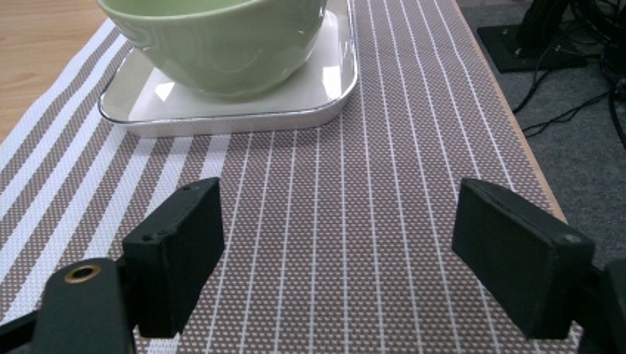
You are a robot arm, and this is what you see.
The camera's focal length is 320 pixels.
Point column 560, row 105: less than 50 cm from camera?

nope

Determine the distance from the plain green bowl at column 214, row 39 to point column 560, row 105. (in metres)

about 1.303 m

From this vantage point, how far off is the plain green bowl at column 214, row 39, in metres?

about 0.141 m

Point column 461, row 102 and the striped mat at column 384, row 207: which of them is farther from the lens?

point column 461, row 102

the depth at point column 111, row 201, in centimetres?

about 16.5 cm

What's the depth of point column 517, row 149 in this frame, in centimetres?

about 15.8 cm

